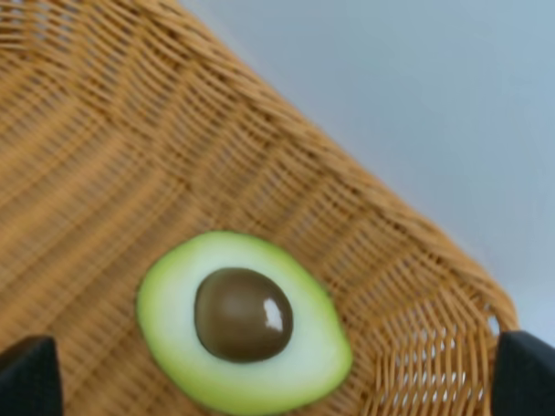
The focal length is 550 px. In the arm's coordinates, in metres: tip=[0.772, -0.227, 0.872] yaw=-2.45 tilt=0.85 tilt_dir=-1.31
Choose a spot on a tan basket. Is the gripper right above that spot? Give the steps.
Tan basket: at (128, 139)
Going straight down, the gripper lands at: (146, 396)
Gap right in the image ~ -0.016 m
Gap up in the image ~ 0.112 m
Image right, in the arm's axes = (cos(yaw), sin(yaw)) = (cos(-2.45), sin(-2.45)) = (-0.770, -0.638)
Image up, in the arm's axes = (-sin(yaw), cos(yaw)) = (0.638, -0.770)
Move = gap right * image right + gap up * image up = -0.016 * (-0.770, -0.638) + 0.112 * (0.638, -0.770) = (0.084, -0.076) m
New position = tip + move = (0.772, -0.227) + (0.084, -0.076) = (0.856, -0.303) m
Length of the move = sqrt(0.084**2 + (-0.076)**2) = 0.113 m
Lined up (within 0.02 m)? 0.113 >= 0.02, so no
